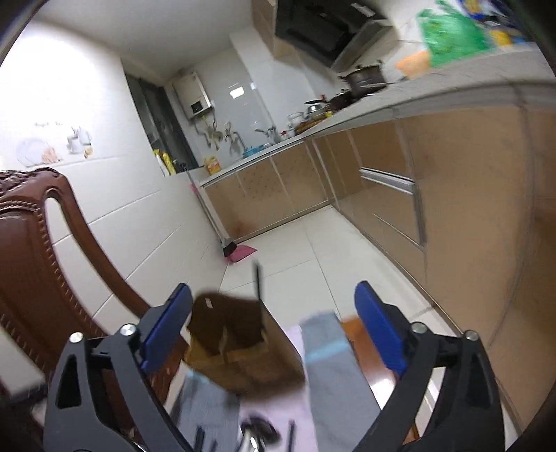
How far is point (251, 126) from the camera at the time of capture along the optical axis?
2.35 metres

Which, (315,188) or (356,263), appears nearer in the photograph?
(356,263)

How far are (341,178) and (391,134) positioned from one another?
792 mm

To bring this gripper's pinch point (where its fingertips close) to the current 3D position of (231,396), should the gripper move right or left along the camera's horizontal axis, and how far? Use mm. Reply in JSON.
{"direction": "left", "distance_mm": 83}

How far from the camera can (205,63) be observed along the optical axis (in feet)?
6.62

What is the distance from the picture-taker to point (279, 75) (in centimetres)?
189.2

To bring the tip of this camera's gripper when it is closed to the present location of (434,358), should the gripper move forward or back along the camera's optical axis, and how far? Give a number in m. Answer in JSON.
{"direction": "back", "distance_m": 0.081}

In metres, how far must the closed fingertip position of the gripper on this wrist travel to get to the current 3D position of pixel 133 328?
0.09

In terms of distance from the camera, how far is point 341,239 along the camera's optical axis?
59.01 inches

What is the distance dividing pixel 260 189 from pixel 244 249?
2.037ft

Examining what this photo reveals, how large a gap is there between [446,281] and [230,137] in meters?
2.53

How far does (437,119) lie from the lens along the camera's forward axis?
0.32 m

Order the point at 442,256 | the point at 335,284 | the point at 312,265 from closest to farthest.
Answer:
the point at 442,256 < the point at 335,284 < the point at 312,265

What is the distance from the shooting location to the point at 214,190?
2138 mm

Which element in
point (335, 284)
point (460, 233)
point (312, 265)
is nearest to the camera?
point (460, 233)

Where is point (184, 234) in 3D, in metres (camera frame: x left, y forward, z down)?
(0.653, 1.434, 0.059)

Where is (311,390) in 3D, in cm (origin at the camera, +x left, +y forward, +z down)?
(-5.6, 25.6, 25.5)

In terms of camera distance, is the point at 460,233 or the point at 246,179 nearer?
the point at 460,233

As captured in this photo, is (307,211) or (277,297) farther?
(307,211)

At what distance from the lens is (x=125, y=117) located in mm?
1094

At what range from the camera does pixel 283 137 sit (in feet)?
6.82

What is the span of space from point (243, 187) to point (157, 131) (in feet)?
3.67

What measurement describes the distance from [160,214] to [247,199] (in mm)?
1072

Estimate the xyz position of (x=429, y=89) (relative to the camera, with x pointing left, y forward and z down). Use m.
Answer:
(-0.304, 0.274, -0.271)

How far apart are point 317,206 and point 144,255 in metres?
1.72

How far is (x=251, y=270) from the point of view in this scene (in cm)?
165.3

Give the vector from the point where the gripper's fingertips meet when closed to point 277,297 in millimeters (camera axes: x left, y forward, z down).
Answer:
(-7, 1092, 387)
